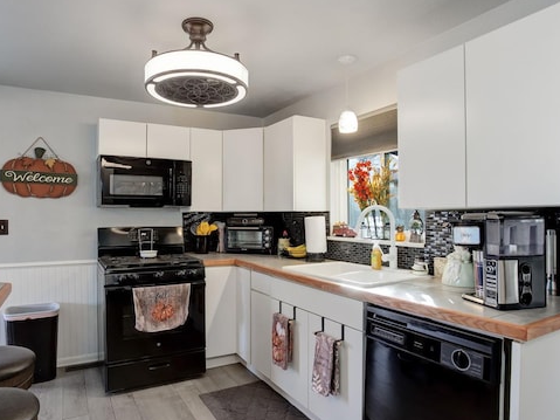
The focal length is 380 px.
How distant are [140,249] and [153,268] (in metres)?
0.68

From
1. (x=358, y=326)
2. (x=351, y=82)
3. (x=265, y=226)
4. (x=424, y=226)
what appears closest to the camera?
(x=358, y=326)

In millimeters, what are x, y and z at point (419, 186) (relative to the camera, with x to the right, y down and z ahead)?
(738, -124, 2082)

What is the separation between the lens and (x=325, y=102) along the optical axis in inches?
129

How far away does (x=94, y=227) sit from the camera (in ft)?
10.8

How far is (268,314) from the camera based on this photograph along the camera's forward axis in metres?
2.71

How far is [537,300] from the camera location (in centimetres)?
158

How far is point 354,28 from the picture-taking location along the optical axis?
87.6 inches

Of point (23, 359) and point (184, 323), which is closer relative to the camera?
point (23, 359)

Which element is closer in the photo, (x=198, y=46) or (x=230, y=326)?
(x=198, y=46)

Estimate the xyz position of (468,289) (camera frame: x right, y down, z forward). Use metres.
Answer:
(0.94, 0.40, 1.97)

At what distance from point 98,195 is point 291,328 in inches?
77.9

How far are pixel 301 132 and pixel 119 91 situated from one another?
1606 mm

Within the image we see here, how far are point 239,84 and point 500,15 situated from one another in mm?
1418

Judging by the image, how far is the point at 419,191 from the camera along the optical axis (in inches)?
82.0

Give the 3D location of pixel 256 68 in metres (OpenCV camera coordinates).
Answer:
(-0.18, -1.03, 2.78)

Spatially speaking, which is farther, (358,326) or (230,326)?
(230,326)

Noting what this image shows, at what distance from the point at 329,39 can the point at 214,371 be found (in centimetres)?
260

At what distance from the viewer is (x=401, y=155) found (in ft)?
7.16

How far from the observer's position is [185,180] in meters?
3.29

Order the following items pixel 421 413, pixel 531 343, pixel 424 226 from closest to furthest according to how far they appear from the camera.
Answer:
pixel 531 343 < pixel 421 413 < pixel 424 226

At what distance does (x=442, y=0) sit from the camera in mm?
1980

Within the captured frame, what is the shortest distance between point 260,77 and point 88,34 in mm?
1254
